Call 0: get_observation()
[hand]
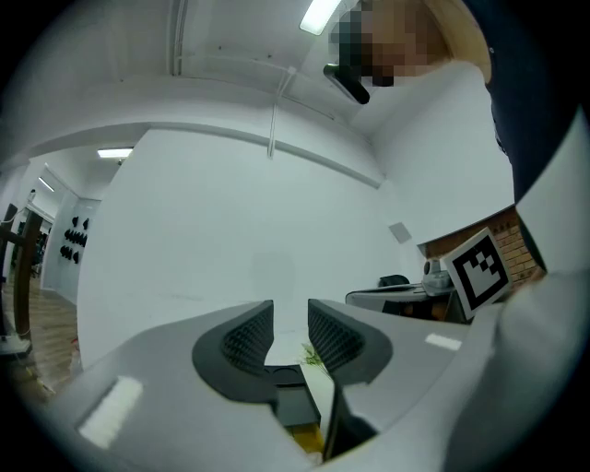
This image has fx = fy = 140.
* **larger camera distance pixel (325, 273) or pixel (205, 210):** Pixel (325, 273)
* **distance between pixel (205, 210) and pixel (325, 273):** 0.754 m
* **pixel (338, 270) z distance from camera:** 0.834 m
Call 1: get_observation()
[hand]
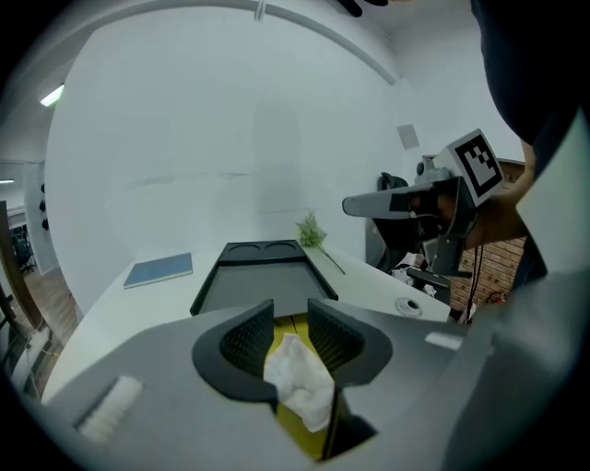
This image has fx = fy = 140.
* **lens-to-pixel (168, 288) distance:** 0.268 m
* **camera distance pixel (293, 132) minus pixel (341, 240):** -0.293 m
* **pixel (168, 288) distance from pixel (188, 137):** 0.484 m
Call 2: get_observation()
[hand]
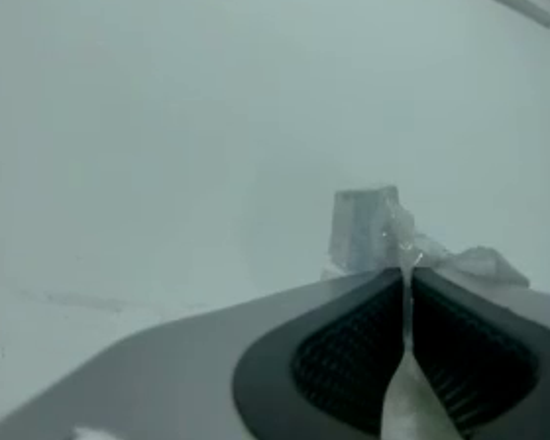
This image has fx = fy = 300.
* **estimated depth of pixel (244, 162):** 0.575 m
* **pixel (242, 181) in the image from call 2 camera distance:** 0.571 m
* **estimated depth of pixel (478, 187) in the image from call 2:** 0.627 m
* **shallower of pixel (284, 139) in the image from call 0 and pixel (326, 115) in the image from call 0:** Pixel (284, 139) in the image from call 0
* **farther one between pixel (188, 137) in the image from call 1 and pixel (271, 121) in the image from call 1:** Pixel (271, 121) in the image from call 1
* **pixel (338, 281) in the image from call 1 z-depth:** 0.335 m
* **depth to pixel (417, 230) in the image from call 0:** 1.090 m
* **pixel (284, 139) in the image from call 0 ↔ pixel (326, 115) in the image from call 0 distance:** 1.105 m
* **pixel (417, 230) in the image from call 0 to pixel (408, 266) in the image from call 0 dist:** 0.376 m
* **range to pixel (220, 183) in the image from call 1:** 0.457 m
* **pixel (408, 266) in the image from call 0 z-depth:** 1.112 m
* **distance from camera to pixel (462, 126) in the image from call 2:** 0.638 m
